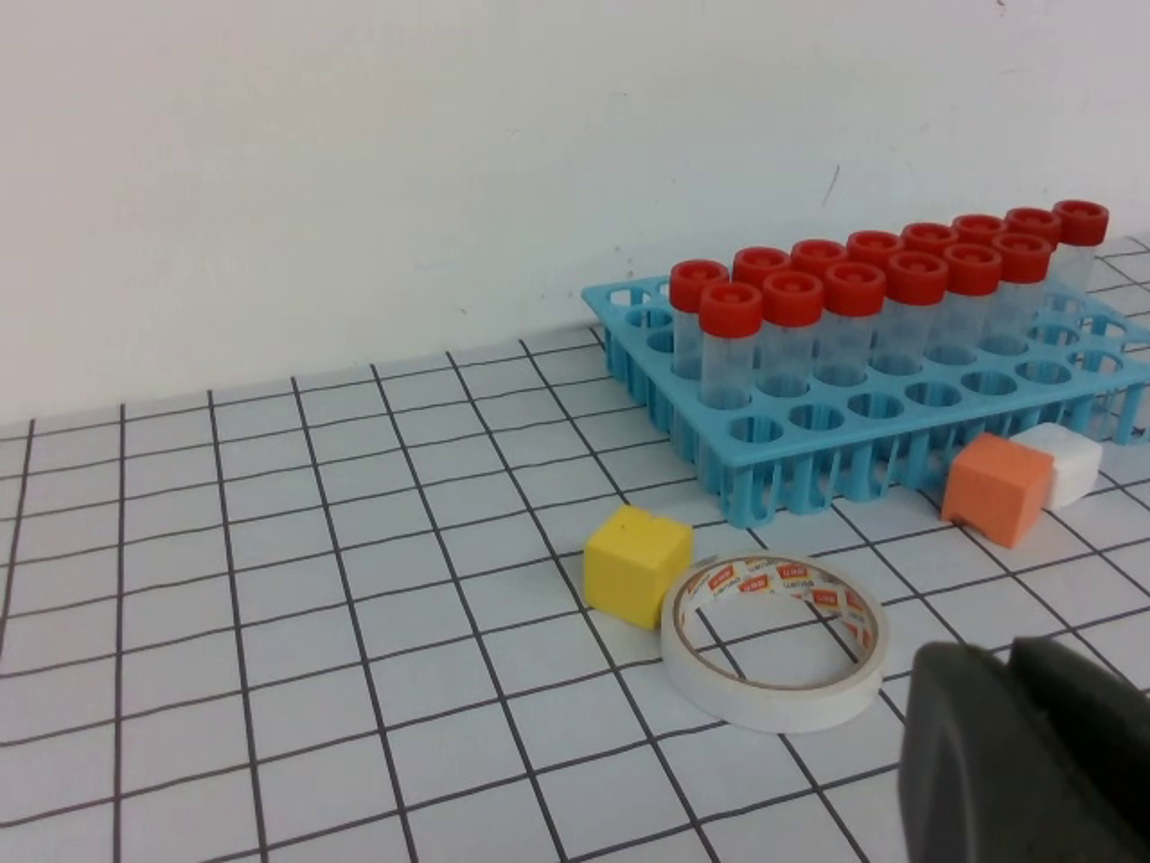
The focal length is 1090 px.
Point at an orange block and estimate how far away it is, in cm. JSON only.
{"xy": [999, 477], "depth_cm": 50.7}
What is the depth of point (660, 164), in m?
0.67
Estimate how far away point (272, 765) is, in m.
0.41
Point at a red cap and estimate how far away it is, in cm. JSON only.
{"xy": [1084, 220], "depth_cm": 59.1}
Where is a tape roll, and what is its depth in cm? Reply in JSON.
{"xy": [757, 705], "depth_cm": 41.9}
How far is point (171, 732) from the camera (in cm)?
42.2
